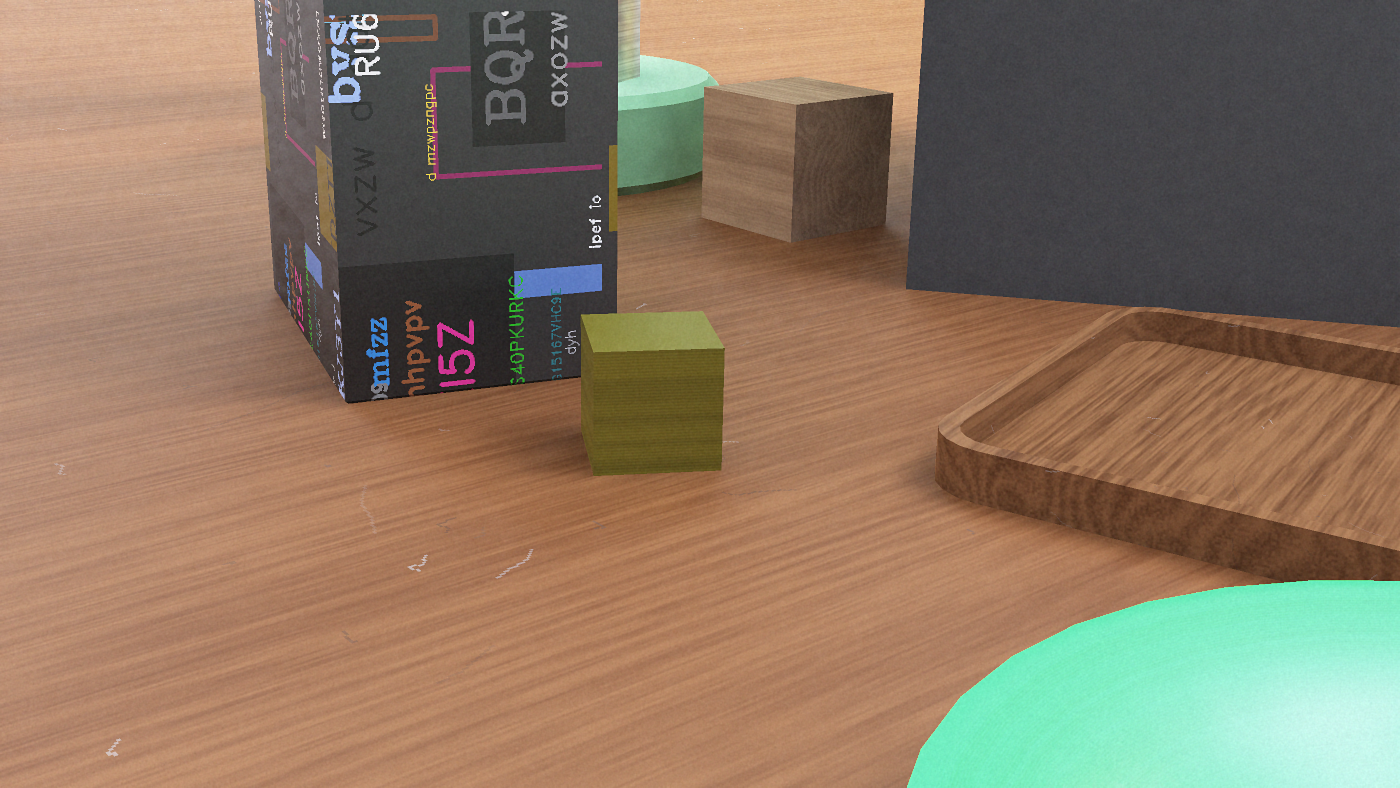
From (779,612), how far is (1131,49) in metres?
0.226

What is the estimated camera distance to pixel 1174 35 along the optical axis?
0.417m

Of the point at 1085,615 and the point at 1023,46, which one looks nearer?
the point at 1085,615

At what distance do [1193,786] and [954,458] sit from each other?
0.383 feet

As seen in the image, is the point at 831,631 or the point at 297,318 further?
the point at 297,318

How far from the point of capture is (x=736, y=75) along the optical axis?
85.4 centimetres

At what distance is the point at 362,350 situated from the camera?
13.79 inches

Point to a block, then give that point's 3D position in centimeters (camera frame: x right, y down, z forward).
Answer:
(651, 393), at (-1.0, 0.0, 31.3)

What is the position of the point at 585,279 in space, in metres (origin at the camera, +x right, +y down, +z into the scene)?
(-0.026, -0.026, 0.366)

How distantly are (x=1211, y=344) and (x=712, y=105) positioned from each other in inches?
7.60

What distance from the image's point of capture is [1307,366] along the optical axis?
0.382m

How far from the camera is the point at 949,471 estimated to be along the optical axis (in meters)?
0.311

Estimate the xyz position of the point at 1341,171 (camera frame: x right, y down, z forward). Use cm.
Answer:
(16.9, -5.8, 41.8)

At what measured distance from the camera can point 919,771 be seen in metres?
0.180

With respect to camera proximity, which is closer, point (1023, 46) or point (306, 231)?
point (306, 231)

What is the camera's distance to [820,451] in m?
0.332

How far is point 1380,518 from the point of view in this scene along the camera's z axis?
0.297 m

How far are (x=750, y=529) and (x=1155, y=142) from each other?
197mm
